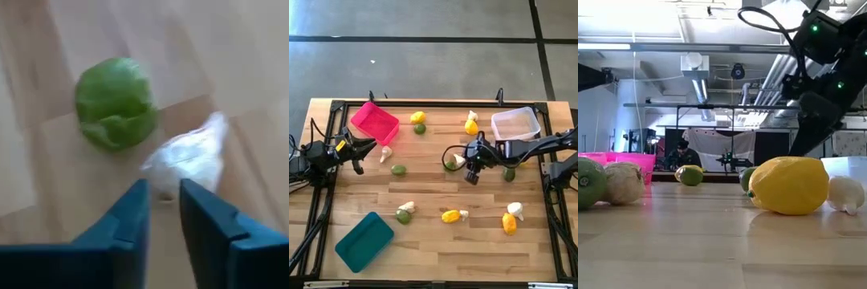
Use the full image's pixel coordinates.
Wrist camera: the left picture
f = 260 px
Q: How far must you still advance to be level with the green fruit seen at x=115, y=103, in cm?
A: 3.3 centimetres
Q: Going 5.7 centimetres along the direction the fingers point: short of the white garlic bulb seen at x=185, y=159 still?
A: no
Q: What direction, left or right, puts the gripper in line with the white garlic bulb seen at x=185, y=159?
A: right
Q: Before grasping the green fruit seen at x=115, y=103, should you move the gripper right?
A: no
